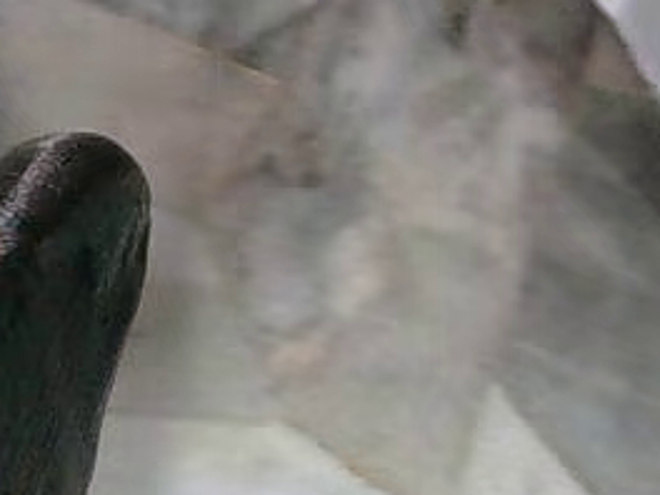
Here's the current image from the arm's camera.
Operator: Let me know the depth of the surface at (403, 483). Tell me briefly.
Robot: Depth: 86.0 cm.
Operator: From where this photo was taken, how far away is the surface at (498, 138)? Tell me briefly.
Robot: 108.8 cm, roughly.
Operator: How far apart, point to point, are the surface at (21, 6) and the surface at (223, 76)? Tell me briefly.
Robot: Close to 22.9 cm.
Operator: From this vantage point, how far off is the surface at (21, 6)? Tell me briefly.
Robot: Roughly 108.4 cm.
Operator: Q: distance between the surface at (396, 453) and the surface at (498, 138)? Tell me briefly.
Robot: Close to 38.2 cm.
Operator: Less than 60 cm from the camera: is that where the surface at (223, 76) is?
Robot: no
